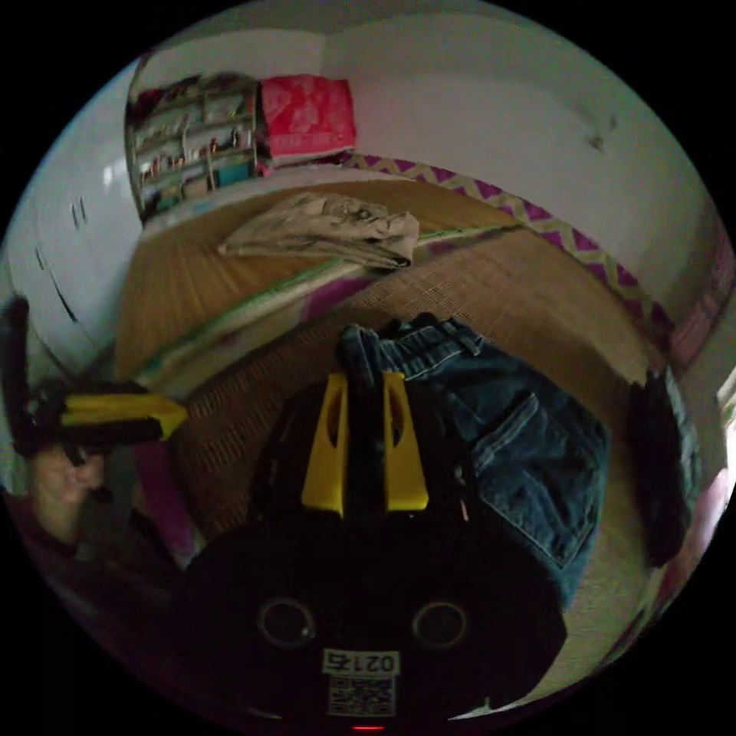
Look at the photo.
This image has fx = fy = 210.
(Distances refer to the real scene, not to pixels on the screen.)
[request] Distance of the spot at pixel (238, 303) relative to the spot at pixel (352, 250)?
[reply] ~12.9 in
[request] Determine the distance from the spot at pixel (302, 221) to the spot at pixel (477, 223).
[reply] ~42.3 in
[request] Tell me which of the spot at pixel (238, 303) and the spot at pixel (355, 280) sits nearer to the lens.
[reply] the spot at pixel (238, 303)
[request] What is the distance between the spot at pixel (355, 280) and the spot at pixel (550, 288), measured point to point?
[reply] ~33.5 in
